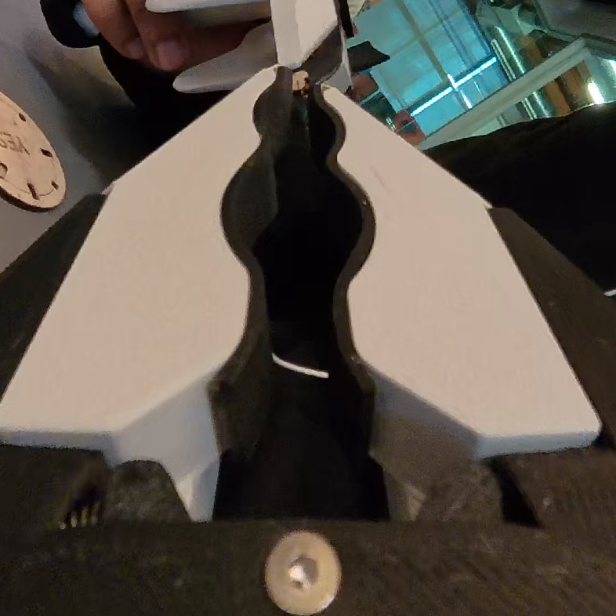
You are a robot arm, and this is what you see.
I need to know if the surface at (327, 109) is closer than 300 millimeters to the camera. Answer yes or no.

yes

Could you estimate how far the surface at (526, 588) is from the camera?

Somewhere near 57 millimeters.

For this image, determine the depth of the surface at (308, 551).

About 59 millimeters from the camera.

So how far away from us is the surface at (138, 390) in this picture?

Maybe 73 millimeters.

